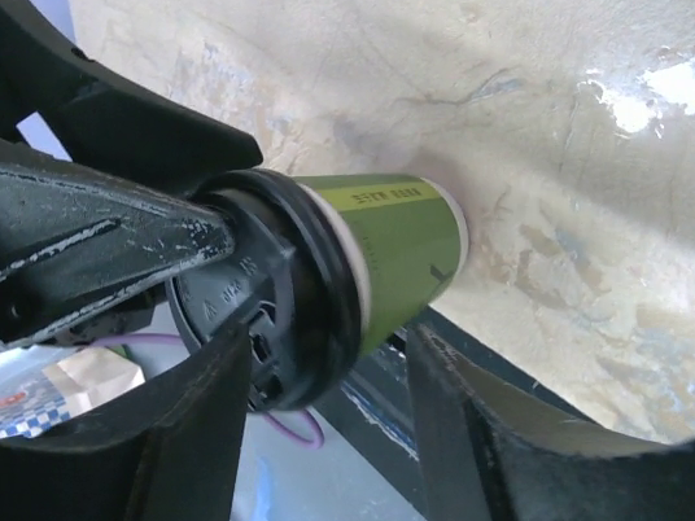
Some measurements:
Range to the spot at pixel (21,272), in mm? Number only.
155
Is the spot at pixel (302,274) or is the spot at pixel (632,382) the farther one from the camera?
spot at pixel (632,382)
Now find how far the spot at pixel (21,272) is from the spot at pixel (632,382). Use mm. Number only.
229
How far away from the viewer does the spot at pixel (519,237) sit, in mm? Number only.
224
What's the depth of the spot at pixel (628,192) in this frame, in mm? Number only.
185
